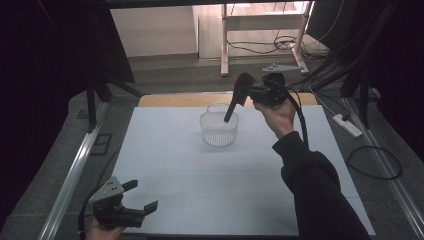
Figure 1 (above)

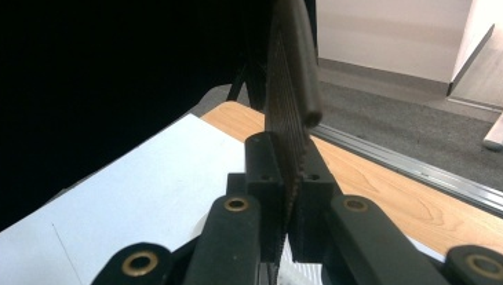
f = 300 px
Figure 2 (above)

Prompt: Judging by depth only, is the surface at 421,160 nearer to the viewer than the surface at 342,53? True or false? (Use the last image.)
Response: True

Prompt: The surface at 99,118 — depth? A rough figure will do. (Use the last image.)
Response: ~106 centimetres

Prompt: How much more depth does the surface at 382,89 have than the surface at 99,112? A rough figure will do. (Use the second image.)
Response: ~59 centimetres

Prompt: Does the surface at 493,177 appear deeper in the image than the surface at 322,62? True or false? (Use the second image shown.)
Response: False

